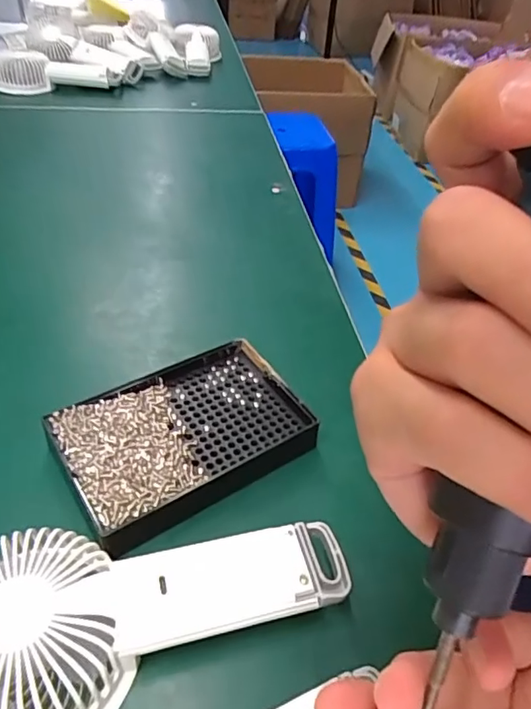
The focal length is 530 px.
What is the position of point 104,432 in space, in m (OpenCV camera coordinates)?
(-0.091, 0.044, 0.297)

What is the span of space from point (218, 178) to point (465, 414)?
53.8 cm

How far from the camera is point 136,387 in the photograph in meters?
0.328

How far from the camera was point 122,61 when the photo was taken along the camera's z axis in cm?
78.3

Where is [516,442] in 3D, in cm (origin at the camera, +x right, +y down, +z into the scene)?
(5.1, 1.8, 10.7)

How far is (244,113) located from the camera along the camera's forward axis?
74.7 cm

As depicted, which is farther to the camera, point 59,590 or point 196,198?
point 196,198

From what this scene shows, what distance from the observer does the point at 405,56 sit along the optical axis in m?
2.382

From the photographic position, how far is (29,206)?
23.27 inches

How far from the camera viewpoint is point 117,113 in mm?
728

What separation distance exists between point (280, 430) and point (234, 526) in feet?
0.208

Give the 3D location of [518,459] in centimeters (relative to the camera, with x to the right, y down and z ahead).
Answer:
(5.1, 2.1, 10.6)

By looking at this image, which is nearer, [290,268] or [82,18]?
[290,268]

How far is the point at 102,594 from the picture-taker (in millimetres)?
219

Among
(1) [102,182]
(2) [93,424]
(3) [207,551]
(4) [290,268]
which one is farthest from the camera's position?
(1) [102,182]

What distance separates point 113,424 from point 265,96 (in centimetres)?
150.2

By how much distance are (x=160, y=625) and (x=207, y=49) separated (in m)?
0.928

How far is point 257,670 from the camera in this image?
23.9 cm

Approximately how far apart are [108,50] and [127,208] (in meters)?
0.342

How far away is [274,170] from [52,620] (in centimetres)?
53.5

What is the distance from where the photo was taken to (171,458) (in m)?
0.293

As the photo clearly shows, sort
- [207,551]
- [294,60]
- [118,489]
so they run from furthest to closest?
[294,60], [118,489], [207,551]

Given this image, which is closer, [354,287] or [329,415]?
[329,415]
